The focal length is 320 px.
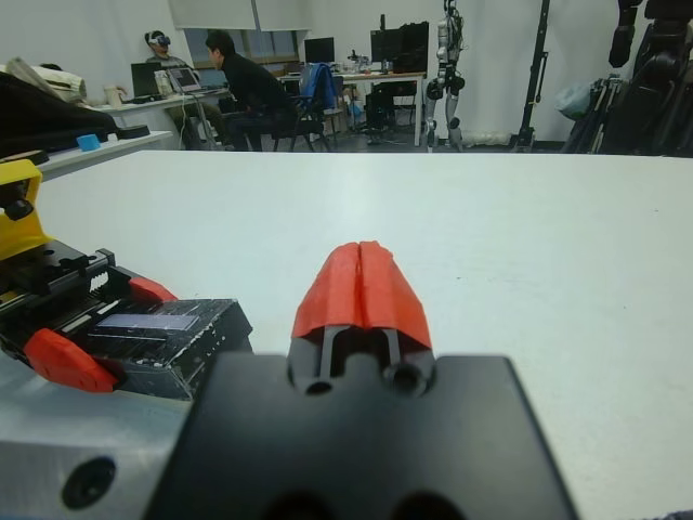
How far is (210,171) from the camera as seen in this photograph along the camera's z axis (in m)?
0.60

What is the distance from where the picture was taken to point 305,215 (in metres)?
0.40

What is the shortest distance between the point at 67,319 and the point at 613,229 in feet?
1.44

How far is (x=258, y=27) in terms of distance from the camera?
3.06 meters

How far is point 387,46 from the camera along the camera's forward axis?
2479 millimetres

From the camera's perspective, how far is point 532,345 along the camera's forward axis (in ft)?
0.66

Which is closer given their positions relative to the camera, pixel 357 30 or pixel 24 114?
pixel 24 114

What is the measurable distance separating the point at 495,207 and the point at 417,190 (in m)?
0.11

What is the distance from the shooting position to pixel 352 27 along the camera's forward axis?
109.76 inches

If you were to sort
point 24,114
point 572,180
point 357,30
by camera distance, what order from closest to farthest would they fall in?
1. point 572,180
2. point 24,114
3. point 357,30

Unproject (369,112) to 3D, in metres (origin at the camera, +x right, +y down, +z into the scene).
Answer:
(0.118, -1.542, 2.956)

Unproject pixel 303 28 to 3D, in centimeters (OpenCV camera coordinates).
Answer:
(-48.8, -231.2, 294.8)

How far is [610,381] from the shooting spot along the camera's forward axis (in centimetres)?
17.4

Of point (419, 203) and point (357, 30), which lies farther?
point (357, 30)

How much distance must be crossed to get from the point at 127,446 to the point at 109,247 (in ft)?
0.92

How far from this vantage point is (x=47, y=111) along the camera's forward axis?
841 mm

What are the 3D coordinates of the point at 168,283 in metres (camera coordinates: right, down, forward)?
(-0.171, 0.002, 0.293)

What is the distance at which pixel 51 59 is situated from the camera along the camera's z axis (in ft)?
6.54

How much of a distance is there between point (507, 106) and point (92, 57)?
2.98 meters

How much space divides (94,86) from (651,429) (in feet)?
10.66

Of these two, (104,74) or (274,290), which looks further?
(104,74)

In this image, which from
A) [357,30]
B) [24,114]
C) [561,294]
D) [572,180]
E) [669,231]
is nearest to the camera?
[561,294]

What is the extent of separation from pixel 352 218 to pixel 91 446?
0.30 metres
